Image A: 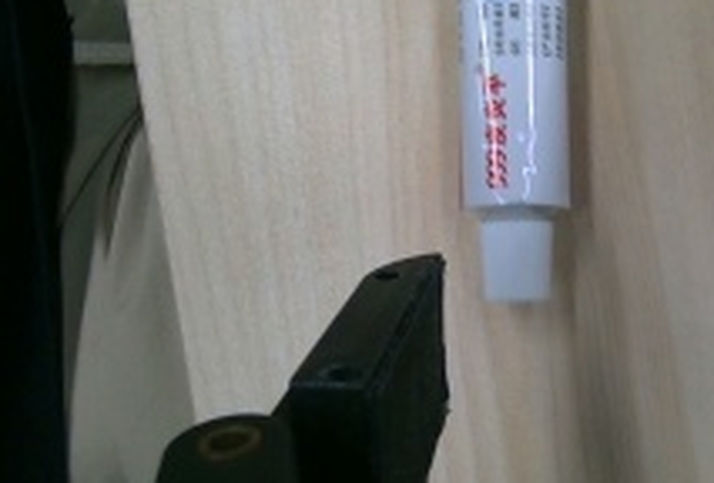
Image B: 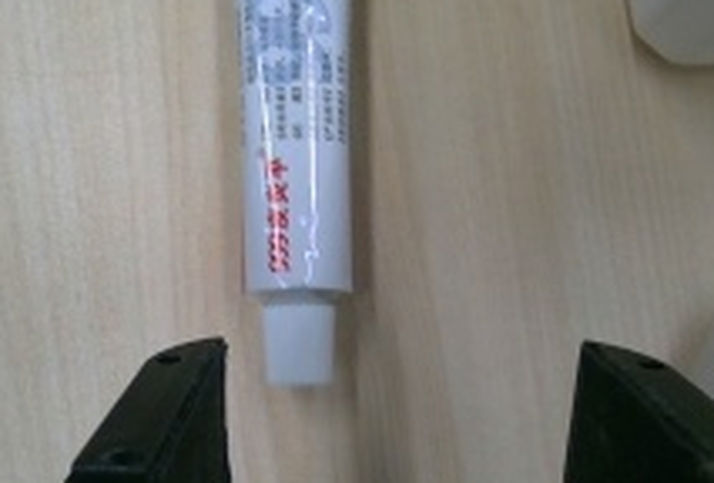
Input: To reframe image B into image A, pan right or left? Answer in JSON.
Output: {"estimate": "left"}
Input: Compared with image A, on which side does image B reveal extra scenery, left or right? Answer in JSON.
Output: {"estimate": "right"}
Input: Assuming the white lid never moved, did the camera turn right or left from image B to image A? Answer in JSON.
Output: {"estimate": "left"}
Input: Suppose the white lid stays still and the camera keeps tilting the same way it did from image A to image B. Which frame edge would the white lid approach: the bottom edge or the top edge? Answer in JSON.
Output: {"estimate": "the bottom edge"}
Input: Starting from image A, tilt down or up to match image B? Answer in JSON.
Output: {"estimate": "up"}
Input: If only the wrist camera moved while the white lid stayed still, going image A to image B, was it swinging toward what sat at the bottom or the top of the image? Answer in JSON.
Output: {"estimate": "the top"}
